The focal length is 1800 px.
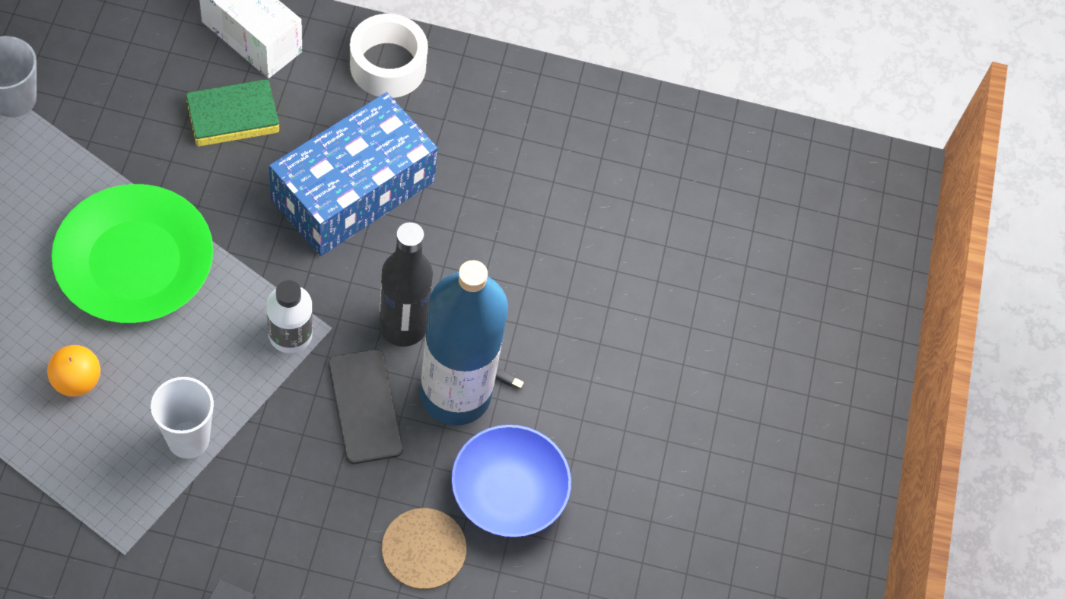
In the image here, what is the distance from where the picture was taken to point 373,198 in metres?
2.240

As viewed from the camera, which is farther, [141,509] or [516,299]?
[516,299]

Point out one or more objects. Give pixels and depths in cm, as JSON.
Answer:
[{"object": "bowl", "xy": [511, 480], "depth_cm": 214.7}]

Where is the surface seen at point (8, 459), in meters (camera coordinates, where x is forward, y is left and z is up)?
(2.098, 0.612, -0.187)

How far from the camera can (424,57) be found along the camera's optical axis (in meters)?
2.361

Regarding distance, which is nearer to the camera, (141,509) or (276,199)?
(141,509)

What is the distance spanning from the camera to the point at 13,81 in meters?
2.330

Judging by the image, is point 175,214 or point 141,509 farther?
point 175,214

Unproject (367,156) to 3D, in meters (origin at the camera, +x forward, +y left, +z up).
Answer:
(2.240, 0.205, 0.178)

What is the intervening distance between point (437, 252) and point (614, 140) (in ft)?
0.966

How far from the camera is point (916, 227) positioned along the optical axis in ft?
7.782

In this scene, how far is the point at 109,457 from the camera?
2111 millimetres

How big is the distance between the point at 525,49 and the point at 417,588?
2.551ft

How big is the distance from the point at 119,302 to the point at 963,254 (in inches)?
40.42

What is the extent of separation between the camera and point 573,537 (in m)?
2.126

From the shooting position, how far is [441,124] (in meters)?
2.373

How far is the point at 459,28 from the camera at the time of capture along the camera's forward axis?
10.437ft

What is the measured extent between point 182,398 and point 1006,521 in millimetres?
1404
